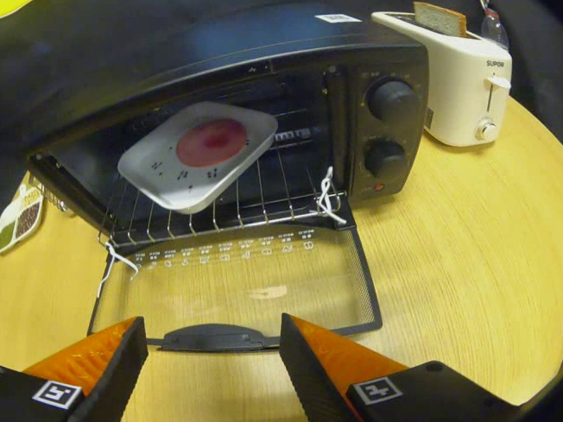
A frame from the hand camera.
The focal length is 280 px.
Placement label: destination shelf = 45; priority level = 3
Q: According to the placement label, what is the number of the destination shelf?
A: Shelf 45
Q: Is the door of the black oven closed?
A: No, the door of the black oven is open.
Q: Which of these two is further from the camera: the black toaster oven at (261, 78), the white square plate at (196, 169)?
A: The white square plate
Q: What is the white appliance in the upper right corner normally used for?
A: It is normally used for toasting slices of bread.
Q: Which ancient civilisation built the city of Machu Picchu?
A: The Inca civilisation
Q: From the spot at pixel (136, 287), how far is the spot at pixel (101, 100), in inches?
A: Around 8.4 inches
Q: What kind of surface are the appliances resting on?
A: A light wooden tabletop
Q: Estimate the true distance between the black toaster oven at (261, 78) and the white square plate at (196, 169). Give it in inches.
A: Around 5.4 inches
